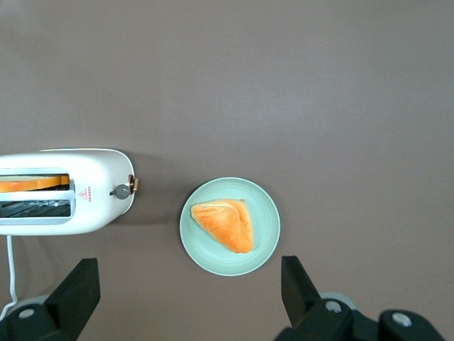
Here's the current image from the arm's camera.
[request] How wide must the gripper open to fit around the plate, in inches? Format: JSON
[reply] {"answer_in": 8.0}
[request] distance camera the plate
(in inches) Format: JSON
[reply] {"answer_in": 24.6}
